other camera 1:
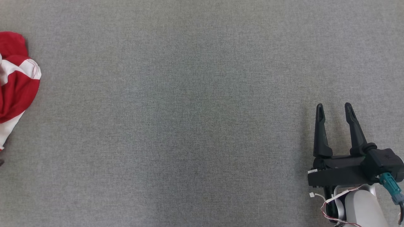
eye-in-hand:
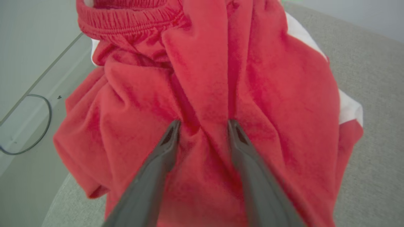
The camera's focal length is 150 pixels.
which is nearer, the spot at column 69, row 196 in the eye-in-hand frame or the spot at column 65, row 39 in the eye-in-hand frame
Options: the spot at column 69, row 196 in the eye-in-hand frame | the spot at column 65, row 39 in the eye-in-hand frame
the spot at column 69, row 196 in the eye-in-hand frame

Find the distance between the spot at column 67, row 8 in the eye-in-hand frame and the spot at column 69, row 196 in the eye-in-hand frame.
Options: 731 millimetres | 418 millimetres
731 millimetres

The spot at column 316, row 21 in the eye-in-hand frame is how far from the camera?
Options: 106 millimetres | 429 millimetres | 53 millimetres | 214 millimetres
214 millimetres

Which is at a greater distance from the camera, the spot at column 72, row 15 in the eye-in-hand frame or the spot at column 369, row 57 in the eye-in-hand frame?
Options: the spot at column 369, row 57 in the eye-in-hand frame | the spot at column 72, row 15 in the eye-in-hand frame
the spot at column 72, row 15 in the eye-in-hand frame

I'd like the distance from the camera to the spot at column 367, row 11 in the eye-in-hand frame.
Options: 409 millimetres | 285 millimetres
285 millimetres

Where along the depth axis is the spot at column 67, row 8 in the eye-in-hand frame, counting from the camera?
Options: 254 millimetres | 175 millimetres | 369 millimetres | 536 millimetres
536 millimetres

